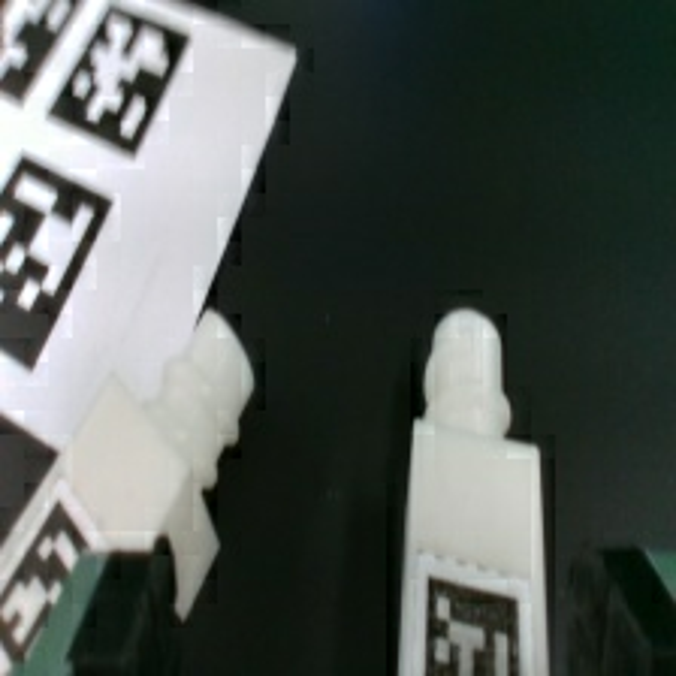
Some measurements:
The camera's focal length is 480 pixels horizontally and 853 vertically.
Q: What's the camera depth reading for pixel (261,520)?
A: 14.2 centimeters
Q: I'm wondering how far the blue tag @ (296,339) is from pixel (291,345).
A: no blue tag in this image
